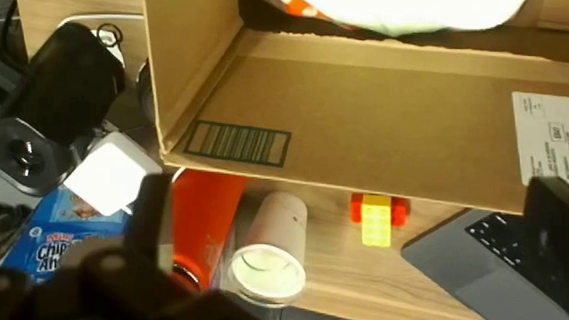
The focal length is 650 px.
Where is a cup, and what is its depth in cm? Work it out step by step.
Position in the image: (265, 267)
Edge pixels: (266, 306), (269, 194)
Span in the image = √((269 − 266)² + (306 − 194)²) = 112 px
Physical span ≈ 13.6 cm
Distance from the camera = focal length × physical span ÷ span in the image = 650 × 13.6 ÷ 112 = 78.9 cm
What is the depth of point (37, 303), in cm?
11.0
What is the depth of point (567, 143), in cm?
46.2
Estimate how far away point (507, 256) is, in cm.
78.0
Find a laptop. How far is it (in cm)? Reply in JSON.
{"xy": [475, 257], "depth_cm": 79.8}
